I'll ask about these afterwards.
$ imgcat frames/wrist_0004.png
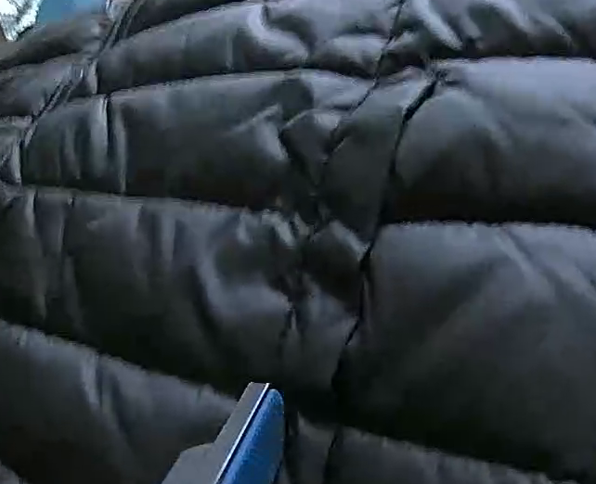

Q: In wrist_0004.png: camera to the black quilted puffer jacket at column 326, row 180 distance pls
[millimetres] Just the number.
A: 129
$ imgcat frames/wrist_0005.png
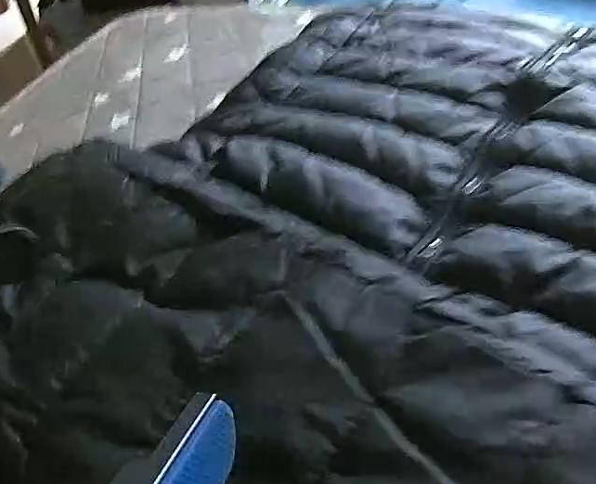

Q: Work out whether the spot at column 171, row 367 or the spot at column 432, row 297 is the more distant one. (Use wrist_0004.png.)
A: spot at column 171, row 367
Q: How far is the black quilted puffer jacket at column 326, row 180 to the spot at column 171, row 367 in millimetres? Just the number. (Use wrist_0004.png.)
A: 58
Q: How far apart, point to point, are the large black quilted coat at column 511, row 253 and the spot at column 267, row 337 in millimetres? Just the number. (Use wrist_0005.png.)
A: 113
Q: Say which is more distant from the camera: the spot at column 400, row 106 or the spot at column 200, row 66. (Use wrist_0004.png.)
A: spot at column 200, row 66
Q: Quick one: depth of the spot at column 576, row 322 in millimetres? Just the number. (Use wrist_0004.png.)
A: 88
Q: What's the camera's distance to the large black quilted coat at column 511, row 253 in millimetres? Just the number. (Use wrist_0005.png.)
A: 243
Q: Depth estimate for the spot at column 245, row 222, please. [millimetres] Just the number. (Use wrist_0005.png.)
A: 286
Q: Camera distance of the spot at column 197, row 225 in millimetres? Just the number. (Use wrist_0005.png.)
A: 295
